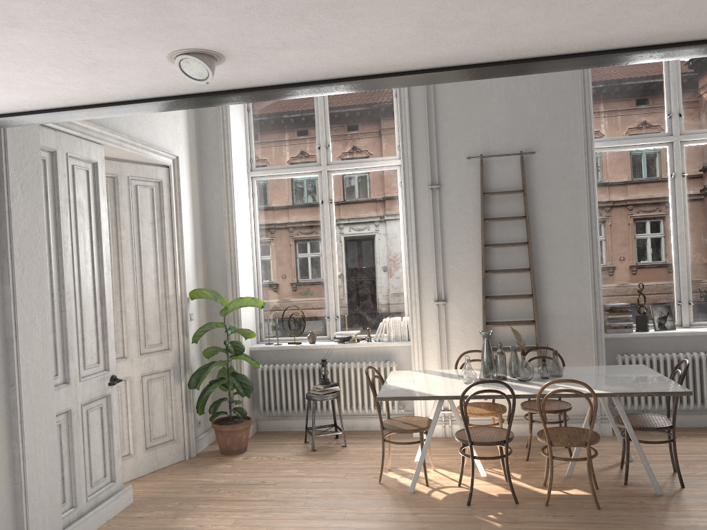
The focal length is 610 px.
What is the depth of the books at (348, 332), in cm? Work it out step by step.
Endpoints: (334, 333), (360, 332)
True size ≈ 28.6 cm
Size in the image = √((360 − 334)² + (333 − 332)²) = 26 px
Depth = focal length × true size / size in the image = 610 × 28.6 / 26 = 671.0 cm
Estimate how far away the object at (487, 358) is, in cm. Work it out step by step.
Endpoints: (487, 330), (487, 379)
True size ≈ 41.2 cm
Size in the image = 379 − 330 = 49 px
Depth = focal length × true size / size in the image = 610 × 41.2 / 49 = 512.9 cm
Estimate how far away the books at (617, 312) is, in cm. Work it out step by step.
Endpoints: (603, 311), (632, 312)
True size ≈ 29.0 cm
Size in the image = √((632 − 603)² + (312 − 311)²) = 29 px
Depth = focal length × true size / size in the image = 610 × 29.0 / 29 = 610.0 cm
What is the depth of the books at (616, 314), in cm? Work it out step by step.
Endpoints: (604, 313), (631, 314)
True size ≈ 27.8 cm
Size in the image = √((631 − 604)² + (314 − 313)²) = 27 px
Depth = focal length × true size / size in the image = 610 × 27.8 / 27 = 628.1 cm
